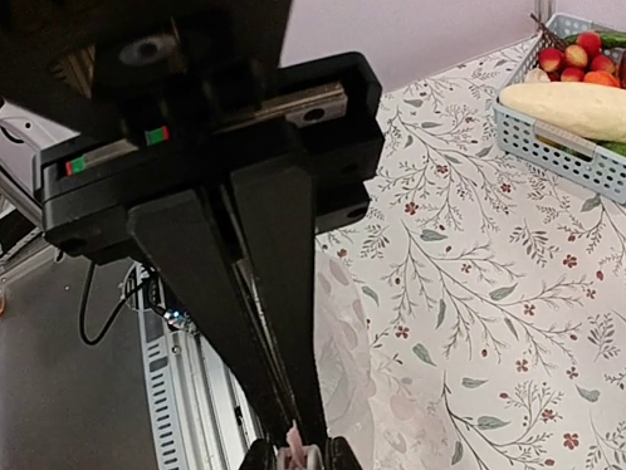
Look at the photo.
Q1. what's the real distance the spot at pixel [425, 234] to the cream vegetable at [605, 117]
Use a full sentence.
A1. Between the spot at pixel [425, 234] and the cream vegetable at [605, 117], the distance is 25.9 cm.

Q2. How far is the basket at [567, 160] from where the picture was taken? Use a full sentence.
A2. From the viewpoint of this photo, the basket at [567, 160] is 45.8 cm away.

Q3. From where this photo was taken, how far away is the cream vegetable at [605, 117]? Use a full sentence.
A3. The z-distance from the camera to the cream vegetable at [605, 117] is 39.5 cm.

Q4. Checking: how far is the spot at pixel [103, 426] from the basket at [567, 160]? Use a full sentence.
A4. The vector from the spot at pixel [103, 426] to the basket at [567, 160] has a length of 67.2 cm.

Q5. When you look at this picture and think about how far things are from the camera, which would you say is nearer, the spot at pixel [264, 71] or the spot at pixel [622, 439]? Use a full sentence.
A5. Between the spot at pixel [264, 71] and the spot at pixel [622, 439], the one that comes first in depth is the spot at pixel [264, 71].

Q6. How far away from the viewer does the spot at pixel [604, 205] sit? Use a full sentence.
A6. From the viewpoint of this photo, the spot at pixel [604, 205] is 44.9 cm away.

